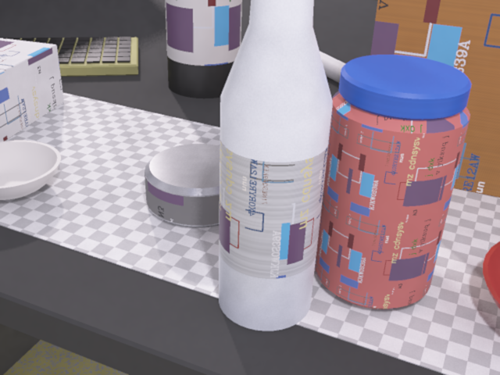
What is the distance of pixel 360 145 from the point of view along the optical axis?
0.326 meters

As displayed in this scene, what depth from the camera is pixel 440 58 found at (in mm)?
475

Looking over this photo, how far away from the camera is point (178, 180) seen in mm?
446

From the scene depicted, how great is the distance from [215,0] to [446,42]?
273mm

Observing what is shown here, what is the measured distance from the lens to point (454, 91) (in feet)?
1.022

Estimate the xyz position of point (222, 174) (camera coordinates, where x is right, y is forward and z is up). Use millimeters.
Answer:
(-15, 327, 7)

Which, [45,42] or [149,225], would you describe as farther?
[45,42]

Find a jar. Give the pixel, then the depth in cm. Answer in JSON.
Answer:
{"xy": [390, 177], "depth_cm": 32.6}

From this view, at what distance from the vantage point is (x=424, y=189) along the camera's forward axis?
1.084 ft

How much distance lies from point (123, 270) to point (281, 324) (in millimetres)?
120

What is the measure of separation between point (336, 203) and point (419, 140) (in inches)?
2.62

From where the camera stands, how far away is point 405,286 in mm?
365

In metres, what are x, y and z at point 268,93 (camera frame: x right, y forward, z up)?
(0.009, 0.289, 0.046)

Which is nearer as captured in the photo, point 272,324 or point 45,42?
point 272,324

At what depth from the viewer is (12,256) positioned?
16.35 inches

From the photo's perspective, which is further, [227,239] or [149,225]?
[149,225]

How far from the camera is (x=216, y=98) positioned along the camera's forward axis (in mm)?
695

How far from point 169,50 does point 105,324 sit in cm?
40.7
